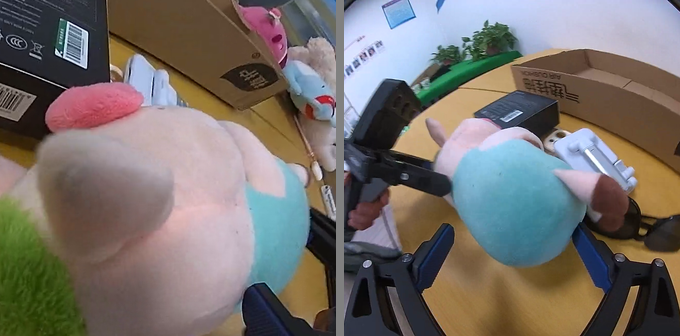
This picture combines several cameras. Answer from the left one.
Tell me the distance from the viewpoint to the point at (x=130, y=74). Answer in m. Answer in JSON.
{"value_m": 0.20}
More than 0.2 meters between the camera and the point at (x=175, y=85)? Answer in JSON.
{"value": true}
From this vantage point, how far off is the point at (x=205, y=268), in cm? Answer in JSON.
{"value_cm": 9}
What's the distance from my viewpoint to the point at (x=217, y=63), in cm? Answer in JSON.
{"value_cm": 31}
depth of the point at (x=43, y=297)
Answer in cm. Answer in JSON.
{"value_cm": 7}
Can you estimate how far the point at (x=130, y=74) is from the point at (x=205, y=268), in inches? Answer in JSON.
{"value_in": 6}
